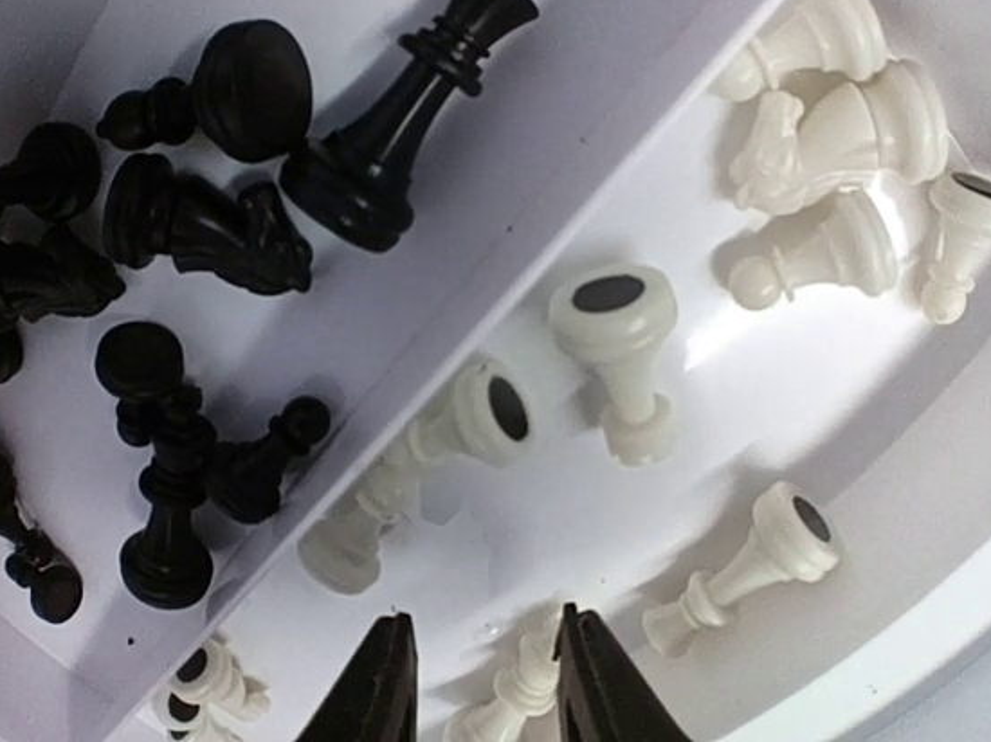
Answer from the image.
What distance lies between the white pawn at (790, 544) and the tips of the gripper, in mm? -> ~52 millimetres
